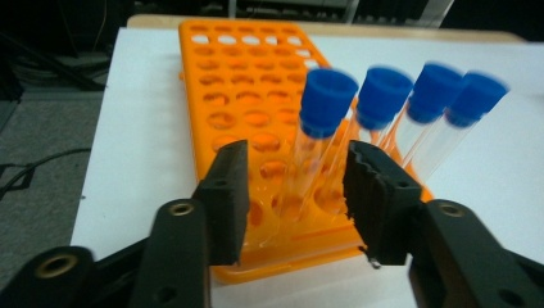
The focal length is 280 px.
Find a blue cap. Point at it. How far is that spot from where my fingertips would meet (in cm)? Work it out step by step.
Where the fingertips would meet: pixel (295, 173), depth ≈ 11.4 cm
Blue cap: pixel (331, 87), depth ≈ 8.8 cm
Forward = object depth - fingertip depth = 8.8 - 11.4 = -2.6 cm
Right of the fingertips ≈ 0.9 cm
Down from the fingertips ≈ -2.8 cm
Total distance = sqrt(forward^2 + right^2 + down^2) = sqrt((-2.6)^2 + 0.9^2 + (-2.8)^2) = 3.9 cm
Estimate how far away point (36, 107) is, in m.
1.092
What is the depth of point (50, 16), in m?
1.054
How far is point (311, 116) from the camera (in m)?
0.089
